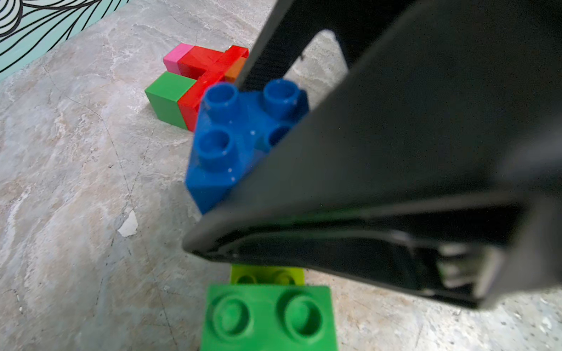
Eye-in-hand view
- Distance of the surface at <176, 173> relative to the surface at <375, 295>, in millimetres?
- 174 millimetres
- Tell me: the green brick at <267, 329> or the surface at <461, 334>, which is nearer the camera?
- the green brick at <267, 329>
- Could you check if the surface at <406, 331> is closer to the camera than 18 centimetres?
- yes
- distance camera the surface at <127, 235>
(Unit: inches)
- 7 inches
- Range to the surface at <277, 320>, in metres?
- 0.06 metres
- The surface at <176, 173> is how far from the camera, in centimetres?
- 20 centimetres
